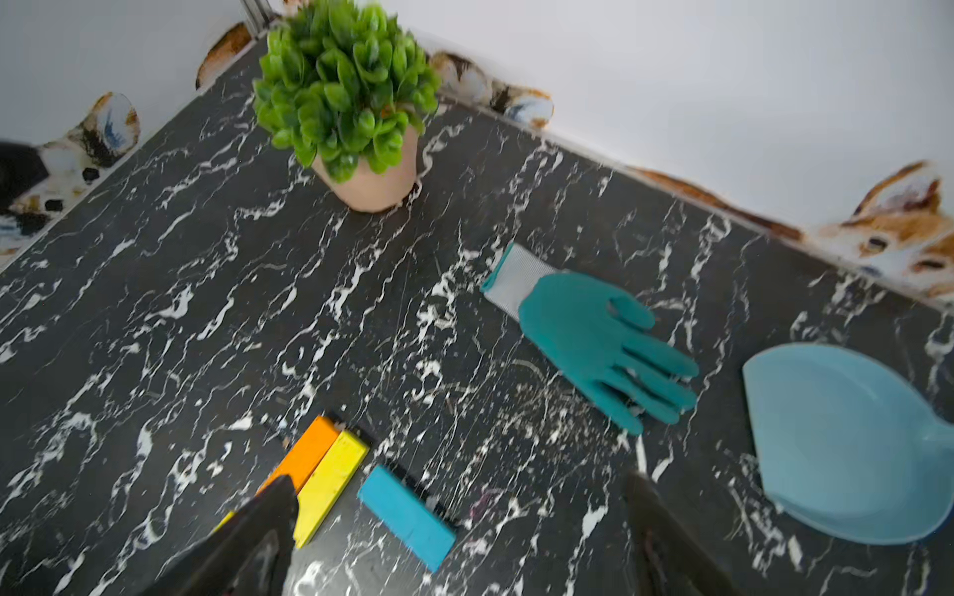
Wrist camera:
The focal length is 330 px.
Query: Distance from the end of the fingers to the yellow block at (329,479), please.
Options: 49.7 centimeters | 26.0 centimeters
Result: 26.0 centimeters
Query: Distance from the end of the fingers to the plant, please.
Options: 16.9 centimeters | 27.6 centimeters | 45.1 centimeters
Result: 27.6 centimeters
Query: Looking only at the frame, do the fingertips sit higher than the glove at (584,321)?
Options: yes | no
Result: no
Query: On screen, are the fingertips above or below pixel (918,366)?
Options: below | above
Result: below
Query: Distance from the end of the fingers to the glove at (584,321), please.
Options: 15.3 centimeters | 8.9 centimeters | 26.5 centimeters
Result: 26.5 centimeters
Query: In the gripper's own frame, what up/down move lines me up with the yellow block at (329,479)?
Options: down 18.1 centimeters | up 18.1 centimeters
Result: down 18.1 centimeters
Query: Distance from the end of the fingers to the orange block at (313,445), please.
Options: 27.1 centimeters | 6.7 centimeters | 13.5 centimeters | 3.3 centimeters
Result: 27.1 centimeters
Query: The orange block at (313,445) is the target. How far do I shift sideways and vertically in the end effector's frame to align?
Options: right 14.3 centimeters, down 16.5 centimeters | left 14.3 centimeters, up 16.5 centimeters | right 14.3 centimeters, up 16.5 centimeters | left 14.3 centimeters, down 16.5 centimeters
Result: left 14.3 centimeters, down 16.5 centimeters
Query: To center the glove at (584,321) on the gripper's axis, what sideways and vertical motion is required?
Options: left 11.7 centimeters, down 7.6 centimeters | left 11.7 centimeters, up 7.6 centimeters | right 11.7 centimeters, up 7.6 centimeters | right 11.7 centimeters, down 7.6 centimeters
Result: right 11.7 centimeters, down 7.6 centimeters
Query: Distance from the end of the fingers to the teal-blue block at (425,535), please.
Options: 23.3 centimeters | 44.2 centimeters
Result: 23.3 centimeters
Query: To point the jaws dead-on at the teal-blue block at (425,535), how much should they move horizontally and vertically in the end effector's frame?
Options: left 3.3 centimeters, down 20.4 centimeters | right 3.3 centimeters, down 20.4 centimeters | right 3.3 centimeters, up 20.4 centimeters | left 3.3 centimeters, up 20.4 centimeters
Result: left 3.3 centimeters, down 20.4 centimeters
